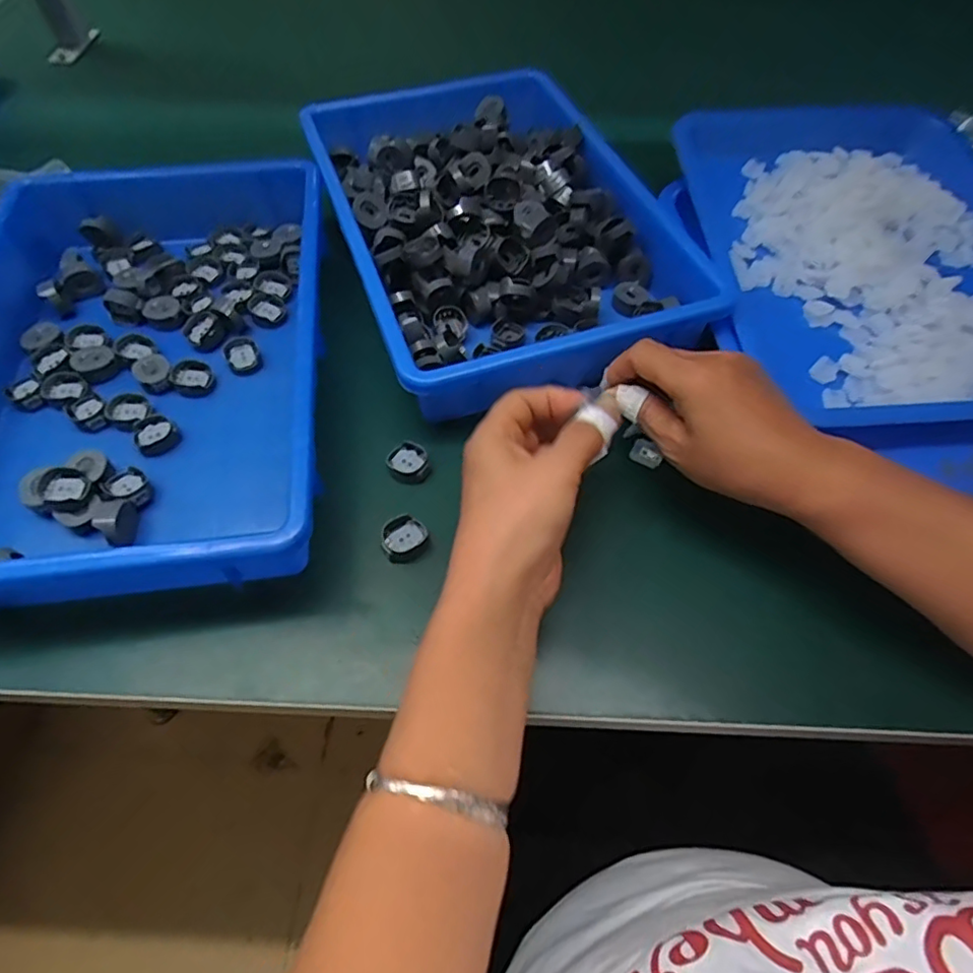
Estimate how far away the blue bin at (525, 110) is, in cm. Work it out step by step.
Edges: (461, 79), (578, 385)
Physical size ≈ 27.2 cm
Apparent size = √((578 − 461)² + (385 − 79)²) = 328 px
Focal length ≈ 610 px
Depth = focal length × physical size / apparent size = 610 × 27.2 / 328 = 50.6 cm
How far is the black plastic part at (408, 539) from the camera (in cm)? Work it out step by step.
Edges: (405, 514), (405, 563)
Physical size ≈ 3.1 cm
Apparent size = 563 − 514 = 49 px
Depth = focal length × physical size / apparent size = 610 × 3.1 / 49 = 38.6 cm
